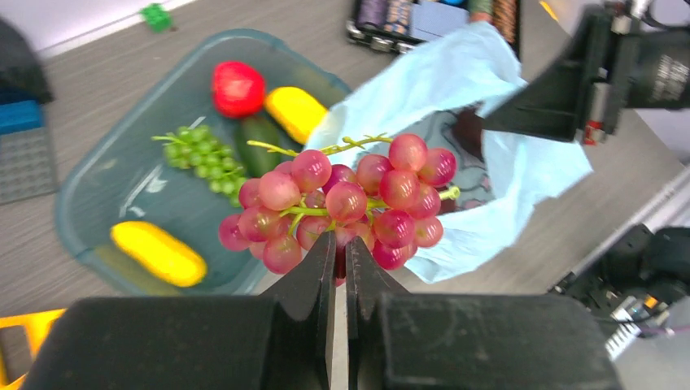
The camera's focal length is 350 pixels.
Would a ruler show the yellow fruit at pixel (x=171, y=260) as wider than 10 centimeters?
no
Measured side to side, is the red apple larger than 2.9 centimeters?
yes
Estimate the physical length of the yellow fruit at pixel (x=171, y=260) from the picture.
close to 12.3 centimeters
